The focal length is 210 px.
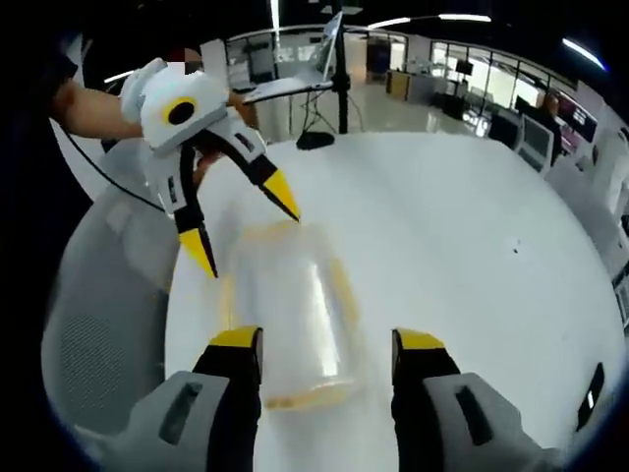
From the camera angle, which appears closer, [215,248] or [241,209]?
[215,248]

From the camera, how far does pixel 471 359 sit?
17.0 cm

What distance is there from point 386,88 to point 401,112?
5.847 feet

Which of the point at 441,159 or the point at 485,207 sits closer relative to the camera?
the point at 485,207

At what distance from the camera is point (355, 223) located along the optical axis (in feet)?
1.039

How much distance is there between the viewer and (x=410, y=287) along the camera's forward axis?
24.3 cm

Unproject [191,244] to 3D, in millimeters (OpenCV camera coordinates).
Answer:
(-115, 4, 156)

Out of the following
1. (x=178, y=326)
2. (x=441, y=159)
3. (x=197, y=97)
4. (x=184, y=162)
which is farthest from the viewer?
(x=441, y=159)

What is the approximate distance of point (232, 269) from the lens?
0.274 meters

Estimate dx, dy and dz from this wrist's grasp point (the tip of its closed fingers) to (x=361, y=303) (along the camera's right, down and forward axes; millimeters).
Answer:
(34, 20, 107)

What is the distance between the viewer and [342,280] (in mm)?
255

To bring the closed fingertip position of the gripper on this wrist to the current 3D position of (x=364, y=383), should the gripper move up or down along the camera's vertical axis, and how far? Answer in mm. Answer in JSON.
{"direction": "down", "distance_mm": 93}

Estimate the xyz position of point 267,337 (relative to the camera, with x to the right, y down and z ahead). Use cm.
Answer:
(-6.2, 11.1, 21.2)

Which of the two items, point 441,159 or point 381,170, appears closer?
point 381,170

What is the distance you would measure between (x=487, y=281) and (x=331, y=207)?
0.279 meters

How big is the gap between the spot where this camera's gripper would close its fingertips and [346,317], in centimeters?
10.4

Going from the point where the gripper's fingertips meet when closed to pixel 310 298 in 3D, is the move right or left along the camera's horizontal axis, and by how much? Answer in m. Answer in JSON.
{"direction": "left", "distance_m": 0.026}

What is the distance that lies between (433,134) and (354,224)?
551mm

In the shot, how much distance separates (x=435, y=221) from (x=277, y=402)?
0.344 m

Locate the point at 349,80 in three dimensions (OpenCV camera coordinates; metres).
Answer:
(0.101, -0.603, 0.616)

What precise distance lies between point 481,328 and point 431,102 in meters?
5.373

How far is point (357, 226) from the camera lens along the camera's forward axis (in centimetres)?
31.3

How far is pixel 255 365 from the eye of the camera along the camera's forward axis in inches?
2.84

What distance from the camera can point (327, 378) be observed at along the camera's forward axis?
18.1 centimetres

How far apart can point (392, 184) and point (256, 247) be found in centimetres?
27.7

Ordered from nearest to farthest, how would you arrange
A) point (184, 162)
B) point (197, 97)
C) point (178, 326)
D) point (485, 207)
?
1. point (197, 97)
2. point (184, 162)
3. point (178, 326)
4. point (485, 207)

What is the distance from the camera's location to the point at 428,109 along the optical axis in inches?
137.39
